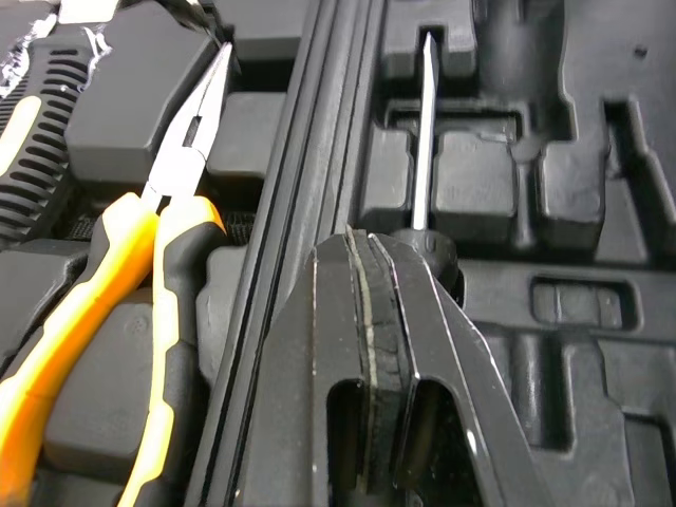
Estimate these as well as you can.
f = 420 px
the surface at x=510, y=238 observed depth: 10.7 cm
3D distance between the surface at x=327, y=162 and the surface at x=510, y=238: 5.2 cm
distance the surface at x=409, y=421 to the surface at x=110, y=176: 12.5 cm
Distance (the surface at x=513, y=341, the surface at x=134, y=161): 12.2 cm
